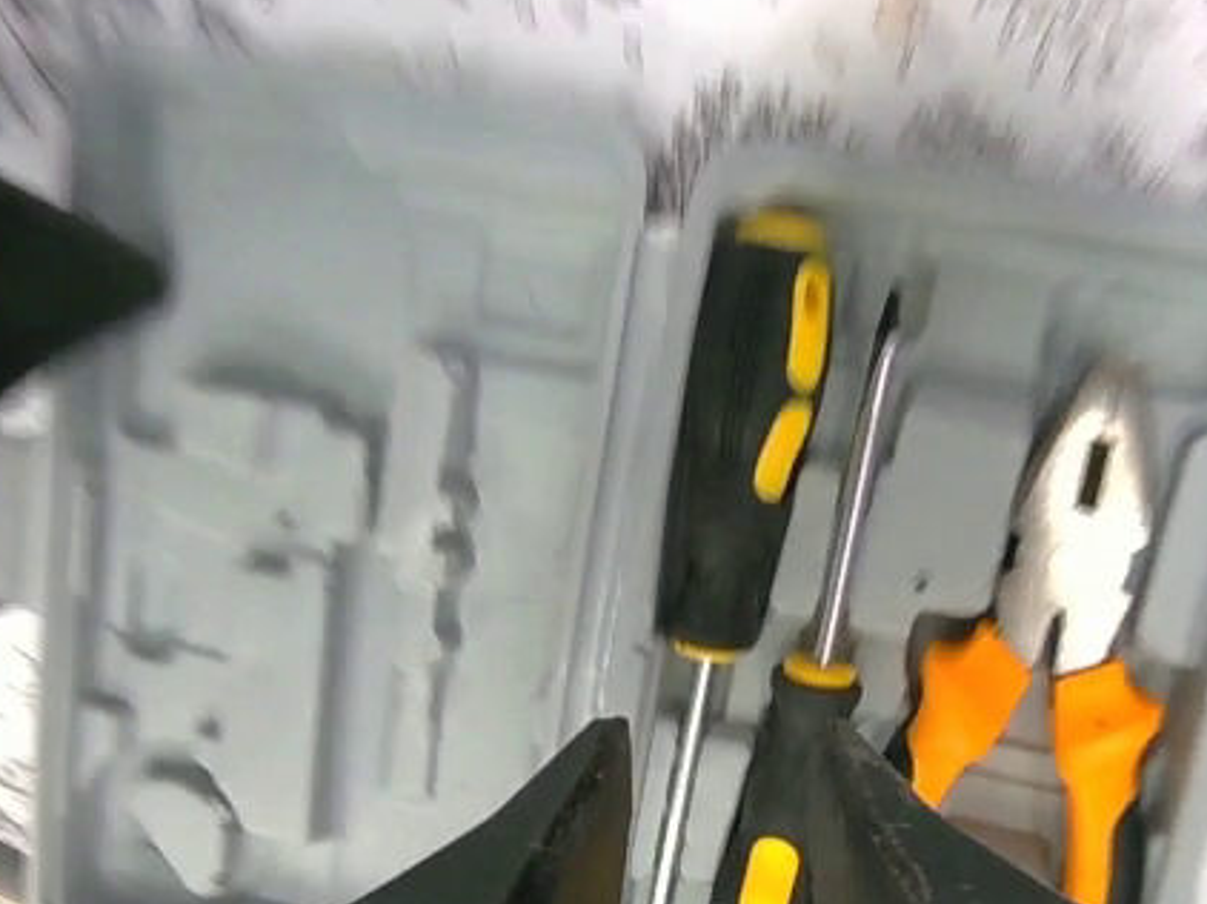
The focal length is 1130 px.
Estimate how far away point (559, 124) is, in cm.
22.9
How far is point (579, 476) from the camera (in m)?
0.23
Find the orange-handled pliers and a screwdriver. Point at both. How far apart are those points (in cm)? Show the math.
Orange-handled pliers: at (1085, 502), depth ≈ 20.8 cm
Screwdriver: at (765, 301), depth ≈ 20.6 cm
Offset across the image ≈ 7.0 cm
Depth offset = 20.8 − 20.6 = 0.2 cm
Distance = √(offset across the image² + depth offset²) = √(7.0² + 0.2²) = 7.0 cm
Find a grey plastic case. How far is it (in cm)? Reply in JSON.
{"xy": [333, 550], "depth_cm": 24.1}
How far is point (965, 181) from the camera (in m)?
0.22
